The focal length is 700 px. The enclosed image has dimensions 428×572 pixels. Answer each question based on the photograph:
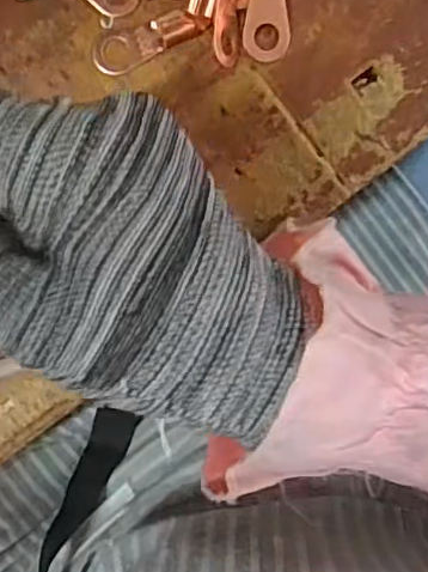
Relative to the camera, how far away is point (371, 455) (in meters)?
0.193

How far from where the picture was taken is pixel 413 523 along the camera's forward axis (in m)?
0.311

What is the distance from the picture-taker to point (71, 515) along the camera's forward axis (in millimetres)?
371

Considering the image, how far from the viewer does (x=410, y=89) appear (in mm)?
273

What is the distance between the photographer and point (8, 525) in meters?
0.397

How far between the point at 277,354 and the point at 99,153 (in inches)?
2.61

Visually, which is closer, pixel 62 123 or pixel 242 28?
pixel 62 123

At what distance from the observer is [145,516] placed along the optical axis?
0.338m

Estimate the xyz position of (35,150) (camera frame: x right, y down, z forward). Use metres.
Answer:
(-0.038, -0.028, 0.144)

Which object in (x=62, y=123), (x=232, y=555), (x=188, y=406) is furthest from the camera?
(x=232, y=555)

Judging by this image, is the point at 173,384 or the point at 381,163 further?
the point at 381,163

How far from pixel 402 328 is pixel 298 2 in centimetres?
14.2

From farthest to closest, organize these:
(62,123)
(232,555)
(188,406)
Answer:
(232,555) → (188,406) → (62,123)

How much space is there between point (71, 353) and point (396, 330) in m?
0.090

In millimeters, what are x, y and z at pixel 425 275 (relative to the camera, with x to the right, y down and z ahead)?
(136, -7, 459)

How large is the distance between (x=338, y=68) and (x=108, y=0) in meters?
0.094

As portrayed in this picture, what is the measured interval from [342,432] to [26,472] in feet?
0.858

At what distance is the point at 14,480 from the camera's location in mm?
394

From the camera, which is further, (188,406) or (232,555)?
(232,555)

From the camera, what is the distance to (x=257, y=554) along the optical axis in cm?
26.1

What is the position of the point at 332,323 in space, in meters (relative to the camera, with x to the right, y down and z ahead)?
(0.029, 0.009, 0.174)

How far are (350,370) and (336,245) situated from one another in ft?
0.133

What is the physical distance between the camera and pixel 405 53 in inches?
10.70
